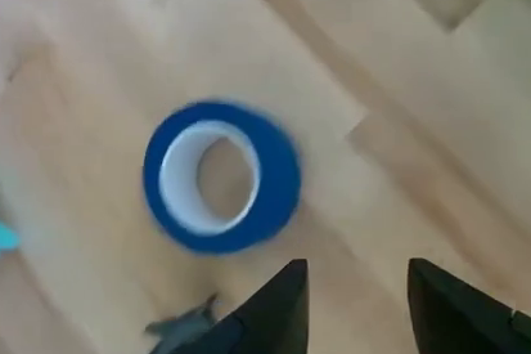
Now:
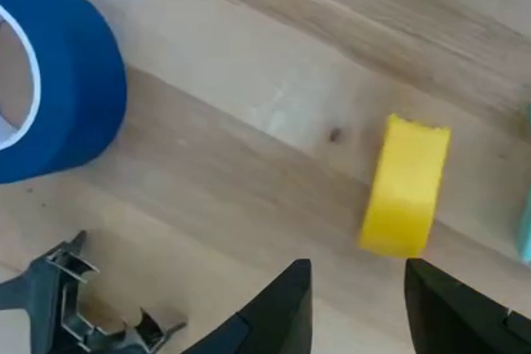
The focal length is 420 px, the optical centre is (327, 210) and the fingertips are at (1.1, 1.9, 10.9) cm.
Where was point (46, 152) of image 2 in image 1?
[238, 239]
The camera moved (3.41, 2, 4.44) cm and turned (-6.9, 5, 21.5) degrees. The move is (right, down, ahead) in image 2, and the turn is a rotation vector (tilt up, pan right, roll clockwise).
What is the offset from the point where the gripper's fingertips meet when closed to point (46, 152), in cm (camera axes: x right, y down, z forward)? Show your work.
Match in image 1: (238, 239)
Lens distortion: small
Without the rotation = (238, 239) rotated by (6.9, -5, -21.5) degrees = (208, 228)
Shift in x = 208 - 46 = 162 px
Pixels from centre = 208 - 327 = -119 px
Depth = (focal length * move right - pixels from centre * move ahead) / shift = (420 * 3.41 - (-119) * 4.44) / 162 = (1432.2 - (-528.36)) / 162 = 1960.56 / 162 = 12.1 cm
Right of the camera = (x - centre x) * depth / focal length = (46 - 327) * 12.1 / 420 = -8.1 cm
Down from the camera = (y - centre y) * depth / focal length = (152 - 210) * 12.1 / 420 = -1.7 cm
From the fingertips = (right, down, depth) - fingertips = (-8.1, -1.7, 12.1) - (1.1, 1.9, 10.9) = (-9.2, -3.6, 1.2) cm
If I closed now, would that point be between the fingertips? no
